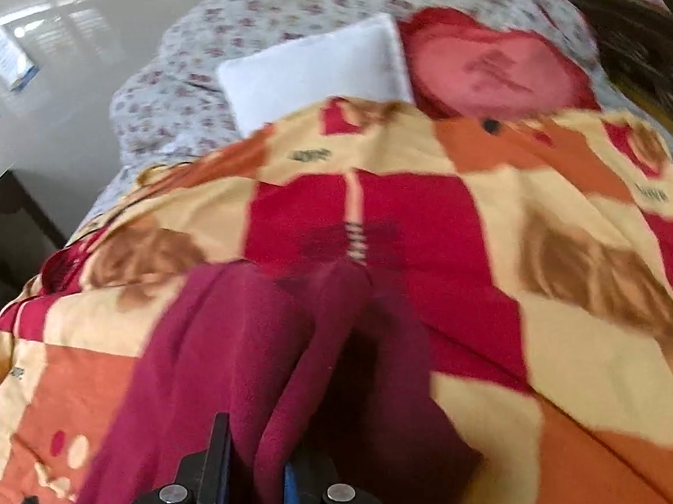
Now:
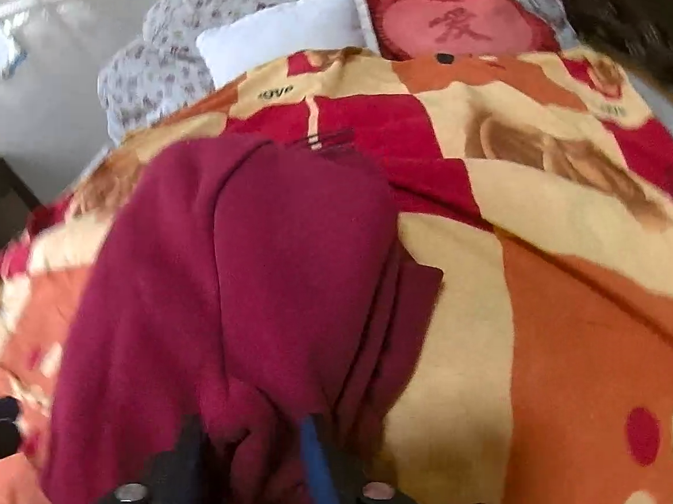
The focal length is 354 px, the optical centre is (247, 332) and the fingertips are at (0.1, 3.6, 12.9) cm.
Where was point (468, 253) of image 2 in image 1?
[509, 421]
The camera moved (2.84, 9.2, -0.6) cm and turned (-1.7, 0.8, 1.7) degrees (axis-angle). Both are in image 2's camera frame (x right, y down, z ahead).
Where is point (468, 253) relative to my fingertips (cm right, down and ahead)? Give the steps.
In image 1: (509, 421)
Lens distortion: too large to triangulate
Depth ~ 17.1 cm
Right of the camera ~ 12.7 cm
Down from the camera ~ -4.6 cm
From the fingertips = (right, down, depth) - fingertips = (12.7, -4.6, 17.1) - (0.1, 3.6, 12.9) = (12.6, -8.2, 4.2) cm
Between the fingers? no
